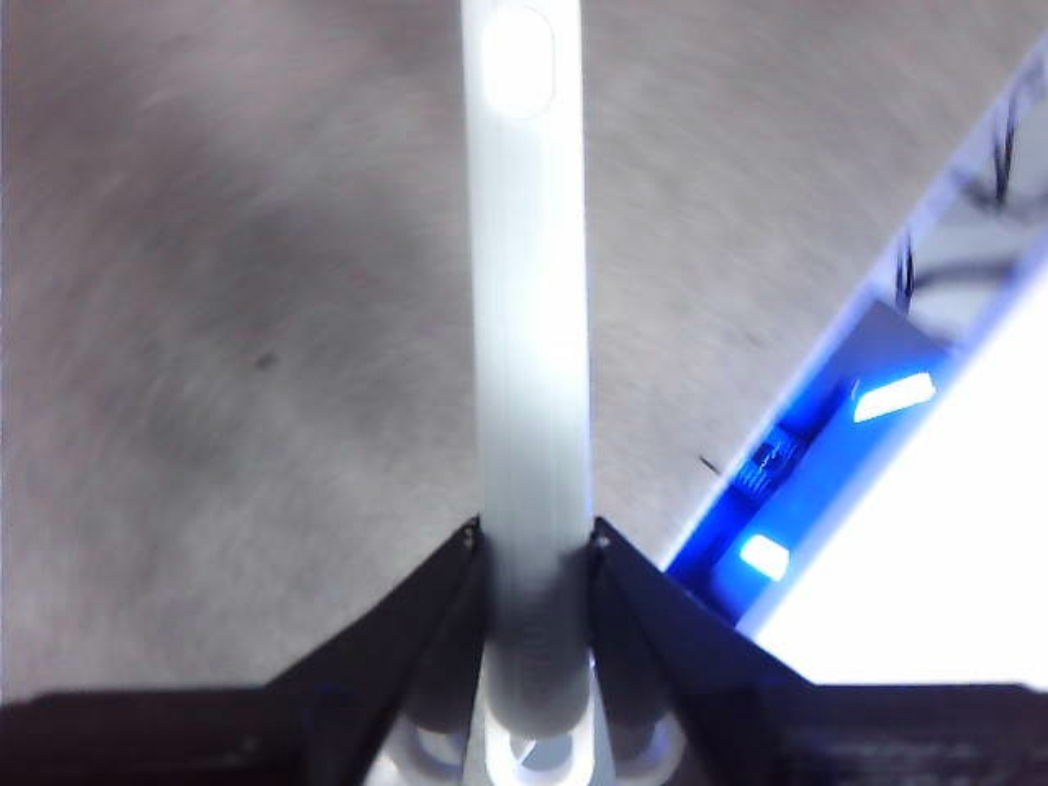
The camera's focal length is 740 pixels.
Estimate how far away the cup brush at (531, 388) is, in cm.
11.9
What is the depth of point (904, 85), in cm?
27.2
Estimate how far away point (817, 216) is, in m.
0.268
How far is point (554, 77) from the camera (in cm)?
11.1
